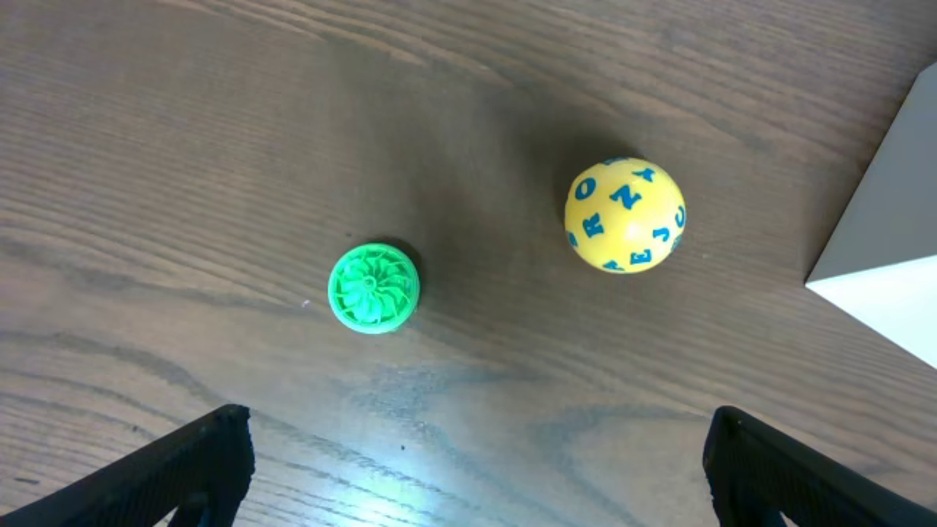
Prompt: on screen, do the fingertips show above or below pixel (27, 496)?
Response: above

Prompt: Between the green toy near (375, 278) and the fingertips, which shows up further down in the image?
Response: the fingertips

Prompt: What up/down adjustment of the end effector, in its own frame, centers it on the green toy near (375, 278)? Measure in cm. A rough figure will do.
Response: 5 cm down

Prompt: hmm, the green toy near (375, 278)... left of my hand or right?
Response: left

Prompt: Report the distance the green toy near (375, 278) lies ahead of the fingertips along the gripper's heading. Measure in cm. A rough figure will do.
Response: 17 cm

